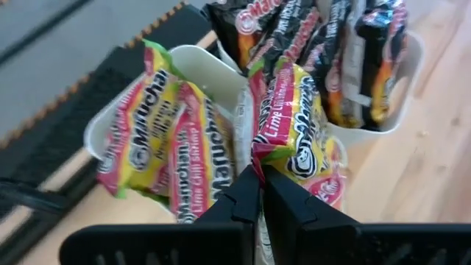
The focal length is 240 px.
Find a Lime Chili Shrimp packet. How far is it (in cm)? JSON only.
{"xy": [133, 168], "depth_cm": 17.7}
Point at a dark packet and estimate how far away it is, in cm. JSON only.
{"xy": [243, 18], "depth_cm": 24.4}
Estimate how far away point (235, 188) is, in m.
0.080
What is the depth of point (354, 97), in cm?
21.9
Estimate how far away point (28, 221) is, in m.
0.235
